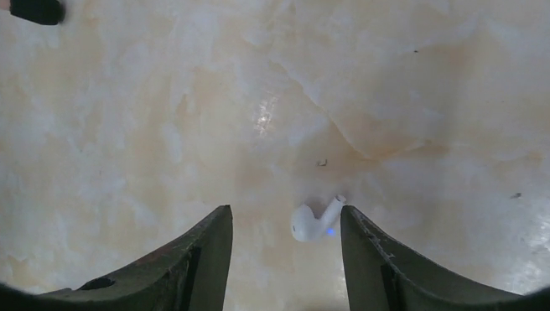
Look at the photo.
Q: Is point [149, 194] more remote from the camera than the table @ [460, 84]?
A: Yes.
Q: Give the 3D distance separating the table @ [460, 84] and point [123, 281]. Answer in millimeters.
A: Estimated: 144 mm.
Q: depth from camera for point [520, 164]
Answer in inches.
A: I'd say 5.6 in.
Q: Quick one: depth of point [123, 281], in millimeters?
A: It's 74 mm away.
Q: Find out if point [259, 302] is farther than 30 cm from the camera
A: No.
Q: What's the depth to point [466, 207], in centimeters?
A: 15.4 cm.
